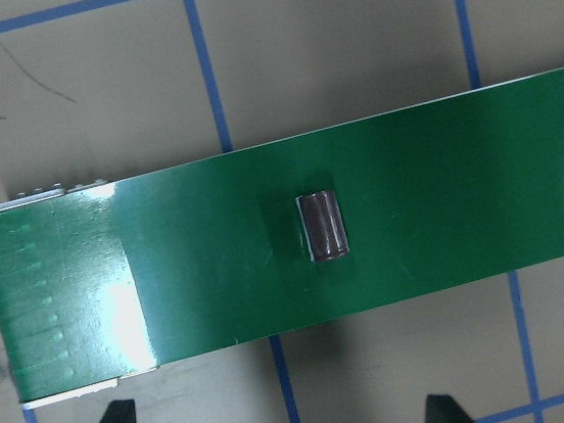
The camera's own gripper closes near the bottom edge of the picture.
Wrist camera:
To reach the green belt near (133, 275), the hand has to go left.
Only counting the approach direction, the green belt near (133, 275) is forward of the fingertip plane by 21.7 cm.
